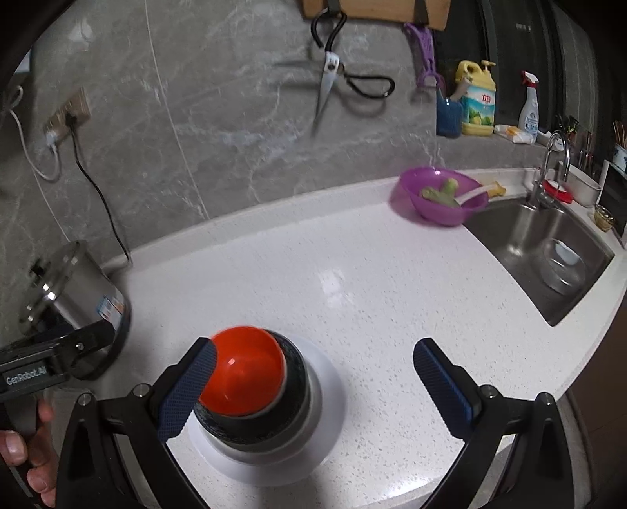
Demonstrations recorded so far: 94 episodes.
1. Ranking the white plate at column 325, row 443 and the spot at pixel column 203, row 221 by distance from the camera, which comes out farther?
the spot at pixel column 203, row 221
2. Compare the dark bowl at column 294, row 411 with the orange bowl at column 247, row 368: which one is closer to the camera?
the dark bowl
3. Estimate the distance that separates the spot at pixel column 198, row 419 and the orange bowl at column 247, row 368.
9.7 centimetres
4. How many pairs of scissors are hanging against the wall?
One pair
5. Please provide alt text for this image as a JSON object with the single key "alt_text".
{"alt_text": "A gripper positioned over stacked dishes on a pale kitchen worktop, with a sink and a grey tiled wall behind."}
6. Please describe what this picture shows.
The picture shows a kitchen worktop with stacked dishes between the jaws of a gripper, a metal kettle on the left, and a sink on the right.
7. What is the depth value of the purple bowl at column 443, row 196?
46.4 centimetres
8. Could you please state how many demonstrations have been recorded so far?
94 episodes
